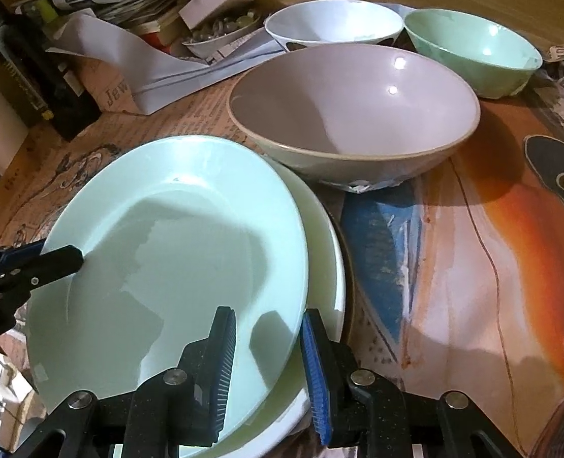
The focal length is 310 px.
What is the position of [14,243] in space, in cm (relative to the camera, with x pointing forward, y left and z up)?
(24.0, 28.0, -1.2)

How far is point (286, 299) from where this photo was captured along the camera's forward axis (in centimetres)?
12.0

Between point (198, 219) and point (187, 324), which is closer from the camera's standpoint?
point (187, 324)

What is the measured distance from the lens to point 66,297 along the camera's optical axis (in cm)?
16.8

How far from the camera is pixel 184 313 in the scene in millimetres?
151

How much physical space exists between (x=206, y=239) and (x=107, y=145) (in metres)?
0.22

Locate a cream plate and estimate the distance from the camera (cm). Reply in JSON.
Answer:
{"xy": [326, 251], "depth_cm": 13.1}

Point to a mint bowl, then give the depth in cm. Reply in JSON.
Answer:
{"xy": [473, 48], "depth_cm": 25.4}

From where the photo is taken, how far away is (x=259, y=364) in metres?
0.11

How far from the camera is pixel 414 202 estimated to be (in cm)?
17.7

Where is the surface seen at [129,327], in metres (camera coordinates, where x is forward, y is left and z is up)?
(0.154, 0.085, -0.055)

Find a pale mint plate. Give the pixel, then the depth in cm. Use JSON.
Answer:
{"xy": [176, 271], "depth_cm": 16.4}

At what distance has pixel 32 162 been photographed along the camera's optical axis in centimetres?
34.2

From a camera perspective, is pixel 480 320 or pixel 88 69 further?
pixel 88 69

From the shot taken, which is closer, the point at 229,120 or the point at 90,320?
the point at 90,320

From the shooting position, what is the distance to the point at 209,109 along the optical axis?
0.949 feet

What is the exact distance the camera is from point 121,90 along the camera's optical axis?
316 millimetres

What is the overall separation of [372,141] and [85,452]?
0.23m

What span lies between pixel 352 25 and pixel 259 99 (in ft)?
0.66

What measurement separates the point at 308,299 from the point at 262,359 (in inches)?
1.17

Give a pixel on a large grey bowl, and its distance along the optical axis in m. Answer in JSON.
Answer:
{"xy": [354, 114], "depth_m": 0.228}
